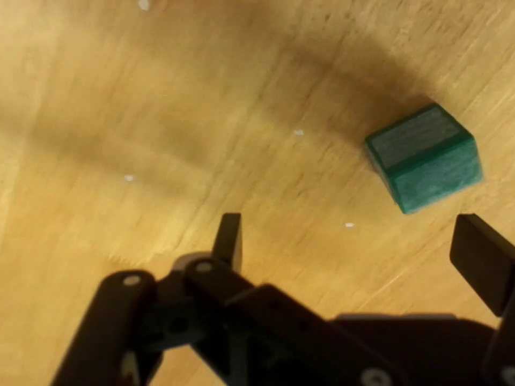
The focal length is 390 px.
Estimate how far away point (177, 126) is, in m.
0.187
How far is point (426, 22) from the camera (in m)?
0.172
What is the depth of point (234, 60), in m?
0.172
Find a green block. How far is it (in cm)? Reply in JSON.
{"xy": [422, 151], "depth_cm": 17.6}
